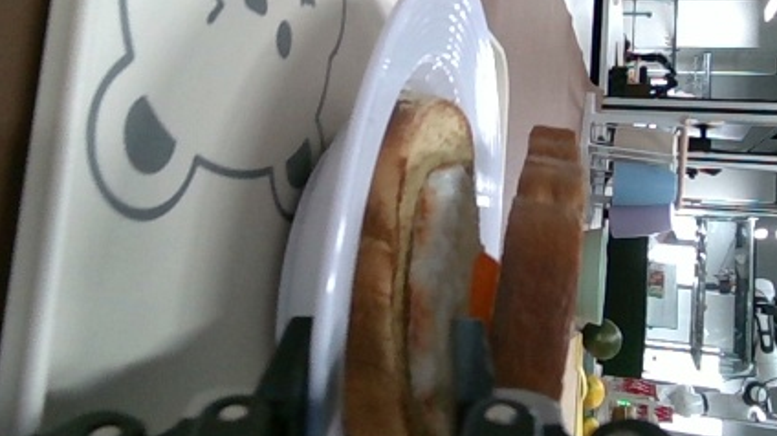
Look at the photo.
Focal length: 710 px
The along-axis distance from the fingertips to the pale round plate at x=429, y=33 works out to 0.06 metres.
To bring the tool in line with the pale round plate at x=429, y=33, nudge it right.
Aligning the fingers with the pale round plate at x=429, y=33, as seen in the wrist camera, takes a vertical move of 0.08 metres up.
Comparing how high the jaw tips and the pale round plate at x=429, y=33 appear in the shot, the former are lower.
